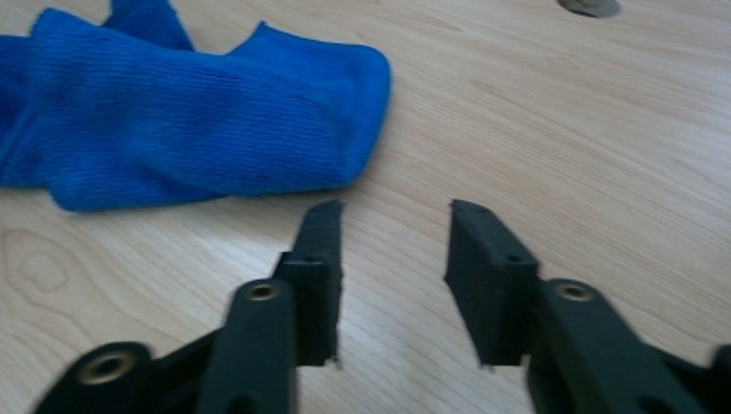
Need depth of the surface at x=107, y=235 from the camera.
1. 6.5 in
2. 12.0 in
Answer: 1
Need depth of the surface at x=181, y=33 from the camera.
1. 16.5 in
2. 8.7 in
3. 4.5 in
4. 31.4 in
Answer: 2
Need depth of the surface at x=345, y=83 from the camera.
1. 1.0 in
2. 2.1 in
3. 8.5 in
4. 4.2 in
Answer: 3
